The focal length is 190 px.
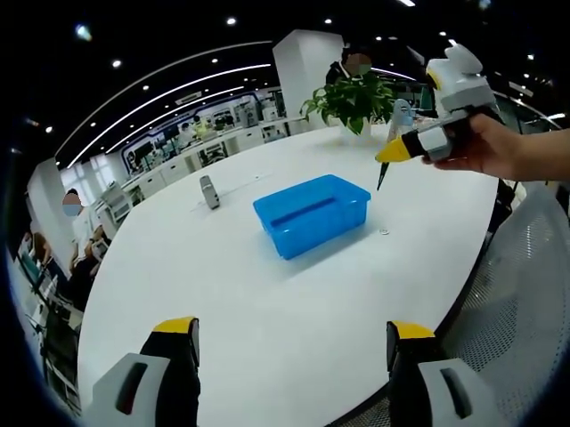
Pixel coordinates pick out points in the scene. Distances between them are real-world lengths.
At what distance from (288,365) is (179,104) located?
5.85 m

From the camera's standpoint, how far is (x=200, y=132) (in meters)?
4.00

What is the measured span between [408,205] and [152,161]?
557.1 cm

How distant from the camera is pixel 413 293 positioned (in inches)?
7.35

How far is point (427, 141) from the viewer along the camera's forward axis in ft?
0.47

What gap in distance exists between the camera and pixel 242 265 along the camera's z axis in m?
0.28

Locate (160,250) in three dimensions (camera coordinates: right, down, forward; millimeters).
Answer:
(-326, 49, 365)

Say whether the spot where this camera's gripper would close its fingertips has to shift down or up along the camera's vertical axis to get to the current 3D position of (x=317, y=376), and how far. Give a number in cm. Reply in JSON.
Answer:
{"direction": "down", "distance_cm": 8.4}

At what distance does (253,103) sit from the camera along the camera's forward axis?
14.581ft

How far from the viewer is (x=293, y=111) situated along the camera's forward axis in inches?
118.21

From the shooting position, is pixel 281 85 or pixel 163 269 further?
pixel 281 85

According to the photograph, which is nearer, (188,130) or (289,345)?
(289,345)

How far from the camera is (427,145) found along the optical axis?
147 mm

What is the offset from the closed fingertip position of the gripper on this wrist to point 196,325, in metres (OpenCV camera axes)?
(-0.065, 0.000, -0.022)

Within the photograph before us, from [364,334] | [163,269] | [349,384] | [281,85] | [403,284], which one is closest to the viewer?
[349,384]

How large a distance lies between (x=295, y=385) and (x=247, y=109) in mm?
3428

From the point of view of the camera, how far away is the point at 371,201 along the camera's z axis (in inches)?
14.02

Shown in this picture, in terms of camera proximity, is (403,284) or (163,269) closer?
(403,284)

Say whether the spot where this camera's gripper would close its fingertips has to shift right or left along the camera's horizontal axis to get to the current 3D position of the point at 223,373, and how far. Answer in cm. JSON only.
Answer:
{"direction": "left", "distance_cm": 8.3}

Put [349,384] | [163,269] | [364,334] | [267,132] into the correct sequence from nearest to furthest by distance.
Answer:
[349,384]
[364,334]
[163,269]
[267,132]

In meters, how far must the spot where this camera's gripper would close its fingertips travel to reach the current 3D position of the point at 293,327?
0.09

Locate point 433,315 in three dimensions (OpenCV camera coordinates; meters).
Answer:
(0.157, 0.097, 0.156)

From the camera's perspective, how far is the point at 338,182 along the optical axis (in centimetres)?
34.6

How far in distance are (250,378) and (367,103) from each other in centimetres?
80.2

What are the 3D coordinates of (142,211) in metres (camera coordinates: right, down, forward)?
(-0.720, -0.088, 0.658)

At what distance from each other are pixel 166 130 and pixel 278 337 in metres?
5.76

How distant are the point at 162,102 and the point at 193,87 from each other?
0.94 metres
